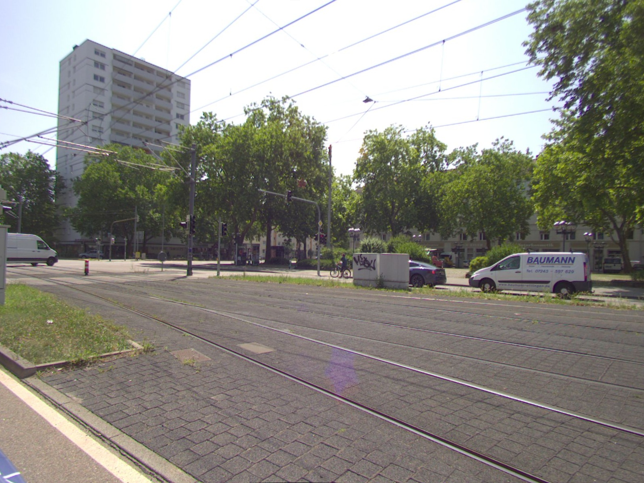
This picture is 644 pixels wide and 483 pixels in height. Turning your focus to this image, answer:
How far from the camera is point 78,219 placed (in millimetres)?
69292

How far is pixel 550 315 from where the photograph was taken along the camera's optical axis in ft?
33.0

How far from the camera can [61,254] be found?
246 feet

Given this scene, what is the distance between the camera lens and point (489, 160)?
55.5m

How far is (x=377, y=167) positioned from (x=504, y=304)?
5213cm

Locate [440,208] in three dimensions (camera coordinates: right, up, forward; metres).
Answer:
(17.36, 4.78, 60.31)

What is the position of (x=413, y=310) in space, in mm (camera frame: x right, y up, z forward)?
(2274, -1685, 10260)

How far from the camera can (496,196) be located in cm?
6048

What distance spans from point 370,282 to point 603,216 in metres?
54.9

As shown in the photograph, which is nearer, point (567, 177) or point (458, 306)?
point (458, 306)

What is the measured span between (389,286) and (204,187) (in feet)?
106

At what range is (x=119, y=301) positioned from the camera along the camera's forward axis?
1058 cm

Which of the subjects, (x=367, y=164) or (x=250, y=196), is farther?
(x=367, y=164)

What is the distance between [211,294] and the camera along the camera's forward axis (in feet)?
41.9

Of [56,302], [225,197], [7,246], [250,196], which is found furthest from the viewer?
[225,197]

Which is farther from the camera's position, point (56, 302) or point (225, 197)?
point (225, 197)

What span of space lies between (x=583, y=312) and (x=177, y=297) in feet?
36.2

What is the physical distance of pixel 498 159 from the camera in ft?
183

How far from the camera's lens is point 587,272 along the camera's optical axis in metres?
16.8

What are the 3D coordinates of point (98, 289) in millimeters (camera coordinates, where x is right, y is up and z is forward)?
(-7793, -1635, 13537)

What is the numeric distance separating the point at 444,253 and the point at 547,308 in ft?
191

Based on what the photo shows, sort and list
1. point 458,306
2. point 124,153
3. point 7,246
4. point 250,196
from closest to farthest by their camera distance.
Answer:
point 7,246, point 458,306, point 250,196, point 124,153

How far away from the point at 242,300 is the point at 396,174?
6077 cm
